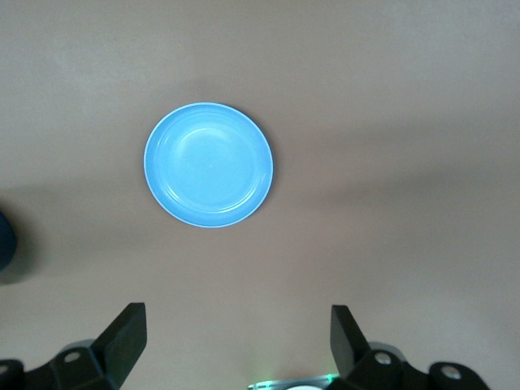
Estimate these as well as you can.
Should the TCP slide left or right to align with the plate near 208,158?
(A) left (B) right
(A) left
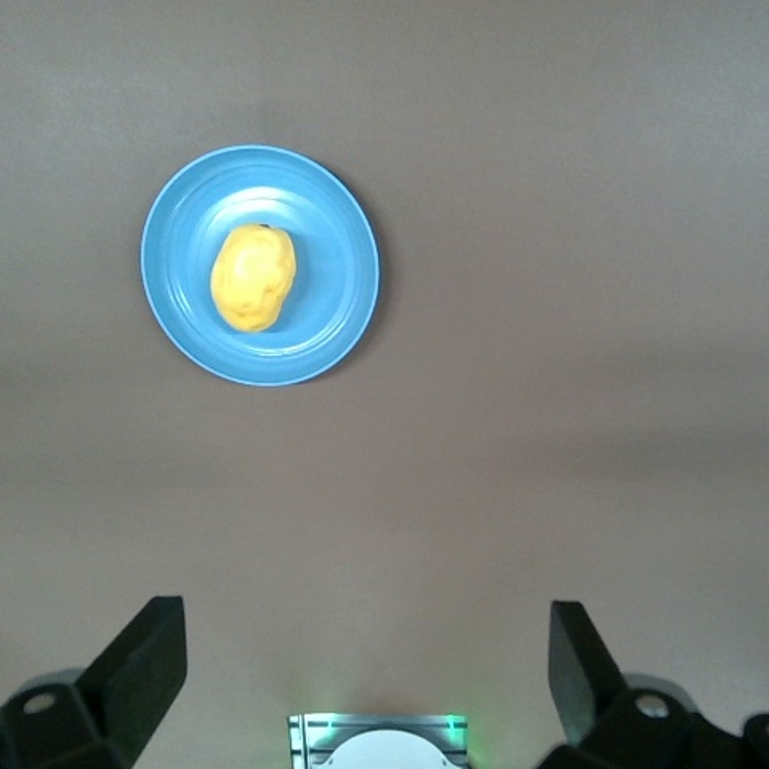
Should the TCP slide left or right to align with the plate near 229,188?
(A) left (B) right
(A) left
